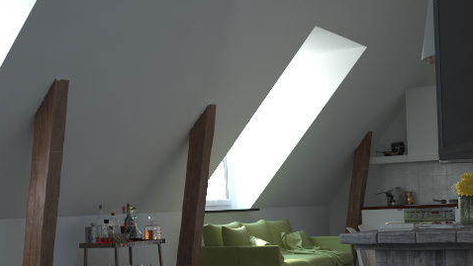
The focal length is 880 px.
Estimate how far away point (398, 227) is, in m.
5.571
